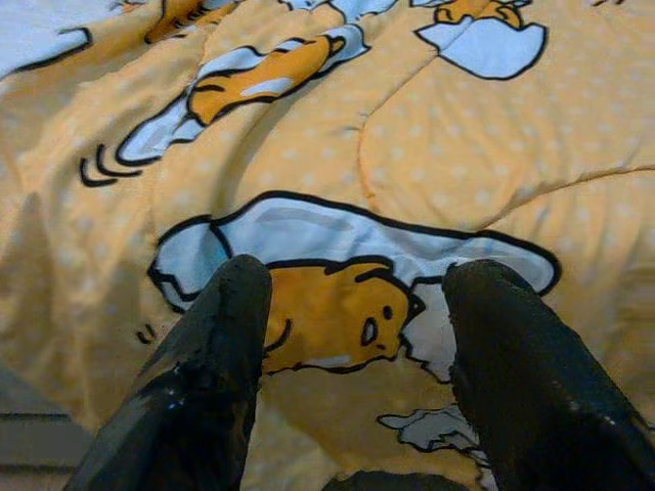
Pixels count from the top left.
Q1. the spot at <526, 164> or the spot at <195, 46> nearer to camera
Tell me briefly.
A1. the spot at <526, 164>

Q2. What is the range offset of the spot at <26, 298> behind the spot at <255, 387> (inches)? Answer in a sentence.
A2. The spot at <26, 298> is 9.3 inches farther back.

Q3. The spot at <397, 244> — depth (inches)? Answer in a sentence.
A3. The spot at <397, 244> sits about 11.0 inches away.

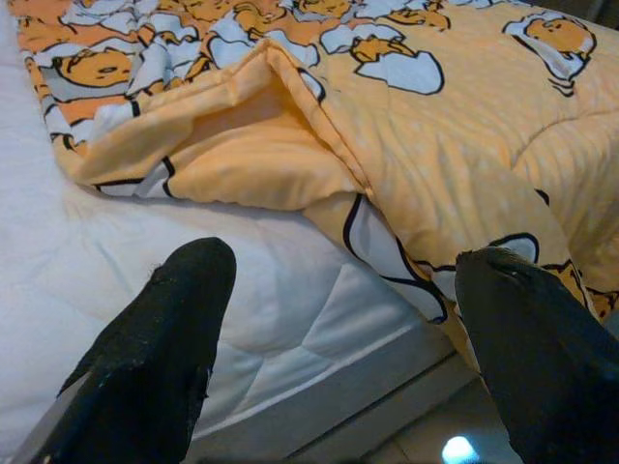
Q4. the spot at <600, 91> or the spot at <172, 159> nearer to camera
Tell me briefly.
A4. the spot at <172, 159>

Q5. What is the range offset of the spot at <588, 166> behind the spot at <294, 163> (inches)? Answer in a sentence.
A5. The spot at <588, 166> is 4.8 inches farther back.

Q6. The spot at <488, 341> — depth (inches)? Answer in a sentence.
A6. The spot at <488, 341> sits about 3.4 inches away.

